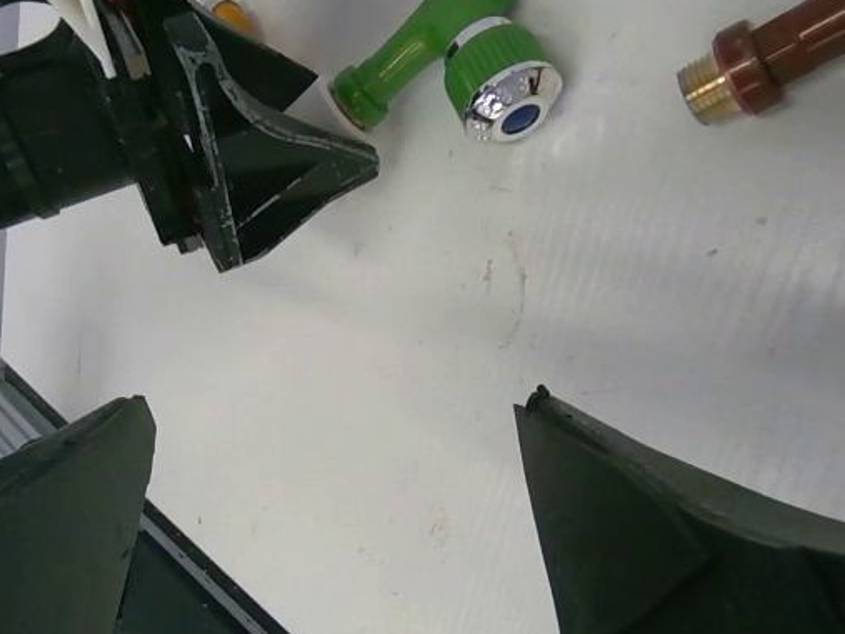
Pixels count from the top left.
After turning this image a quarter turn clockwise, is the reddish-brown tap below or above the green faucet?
below
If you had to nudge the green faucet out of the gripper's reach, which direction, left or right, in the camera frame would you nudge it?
right
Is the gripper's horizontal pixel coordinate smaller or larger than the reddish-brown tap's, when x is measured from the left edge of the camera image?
smaller
